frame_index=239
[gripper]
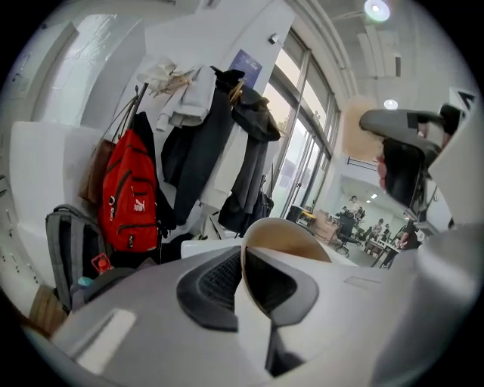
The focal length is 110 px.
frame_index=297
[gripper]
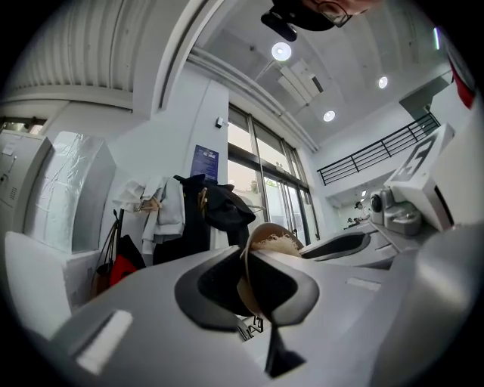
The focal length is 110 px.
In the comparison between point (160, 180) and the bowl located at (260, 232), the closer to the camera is the bowl located at (260, 232).
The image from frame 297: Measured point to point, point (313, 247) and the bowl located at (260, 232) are 2.6 in apart.
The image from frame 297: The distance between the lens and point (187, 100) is 57.8 in.
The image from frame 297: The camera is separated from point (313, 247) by 4.4 in.
